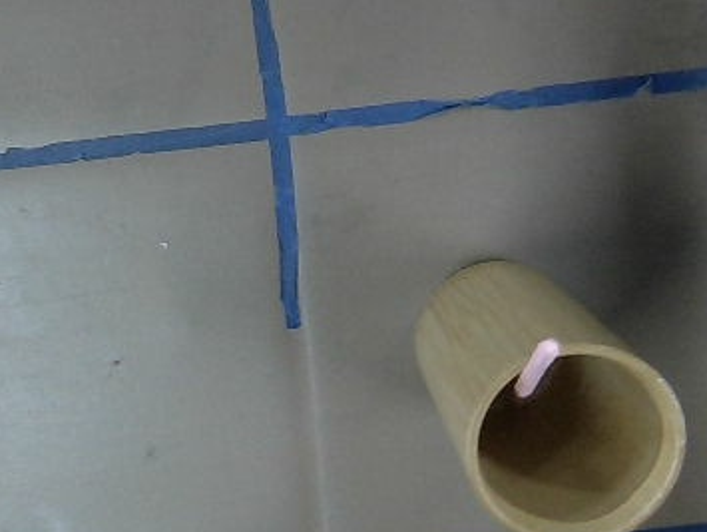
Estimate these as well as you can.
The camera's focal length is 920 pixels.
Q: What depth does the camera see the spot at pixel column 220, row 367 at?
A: 0.468 m
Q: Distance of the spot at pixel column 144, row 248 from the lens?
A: 0.449 m
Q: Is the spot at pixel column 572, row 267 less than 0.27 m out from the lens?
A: Nope
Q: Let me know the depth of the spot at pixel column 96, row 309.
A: 0.454 m
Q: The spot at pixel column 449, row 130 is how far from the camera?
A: 0.448 m
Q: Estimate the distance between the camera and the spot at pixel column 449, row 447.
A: 0.490 m
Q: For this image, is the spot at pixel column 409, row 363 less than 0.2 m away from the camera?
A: Nope
